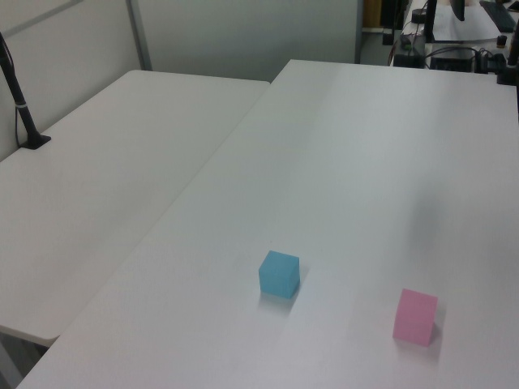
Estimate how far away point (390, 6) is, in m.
0.940
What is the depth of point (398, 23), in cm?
106.3
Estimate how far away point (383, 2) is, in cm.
94.2
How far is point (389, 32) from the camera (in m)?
0.983
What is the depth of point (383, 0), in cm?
93.9
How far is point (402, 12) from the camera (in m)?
1.047
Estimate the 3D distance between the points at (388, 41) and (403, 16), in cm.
10.2
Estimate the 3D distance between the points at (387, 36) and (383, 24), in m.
0.034
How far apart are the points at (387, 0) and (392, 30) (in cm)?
6.7
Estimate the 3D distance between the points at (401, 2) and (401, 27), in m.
0.104
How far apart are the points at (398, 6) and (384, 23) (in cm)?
4.8
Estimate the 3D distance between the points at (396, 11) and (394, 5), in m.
0.037
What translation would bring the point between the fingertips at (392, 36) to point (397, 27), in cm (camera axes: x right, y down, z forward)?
1.8, -2.7, 2.9
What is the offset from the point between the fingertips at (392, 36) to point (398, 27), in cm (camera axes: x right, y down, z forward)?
2.0, -2.6, 2.8
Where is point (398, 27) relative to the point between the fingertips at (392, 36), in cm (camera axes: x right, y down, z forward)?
2.0, -2.8, 2.7
